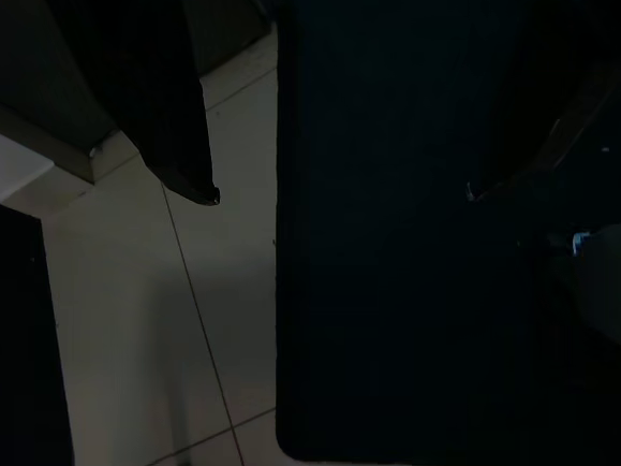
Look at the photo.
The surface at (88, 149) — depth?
37.5 inches

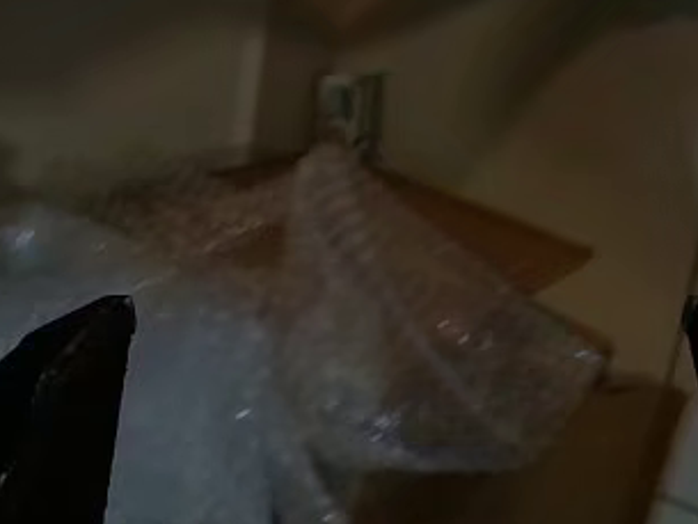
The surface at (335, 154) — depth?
20.3 inches

